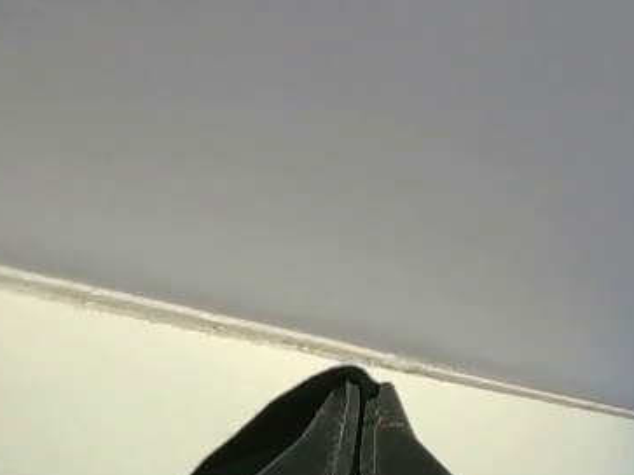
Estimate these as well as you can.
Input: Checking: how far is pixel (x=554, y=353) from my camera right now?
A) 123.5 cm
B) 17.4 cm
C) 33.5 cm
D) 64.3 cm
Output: D
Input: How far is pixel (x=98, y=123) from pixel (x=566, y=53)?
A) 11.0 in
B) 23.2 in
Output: A
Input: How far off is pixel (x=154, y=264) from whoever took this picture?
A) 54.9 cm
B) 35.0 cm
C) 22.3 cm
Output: A
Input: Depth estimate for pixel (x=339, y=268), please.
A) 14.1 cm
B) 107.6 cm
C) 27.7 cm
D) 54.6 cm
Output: D
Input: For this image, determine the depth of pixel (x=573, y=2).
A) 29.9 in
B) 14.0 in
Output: B
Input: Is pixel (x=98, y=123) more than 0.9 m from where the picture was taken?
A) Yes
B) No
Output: B
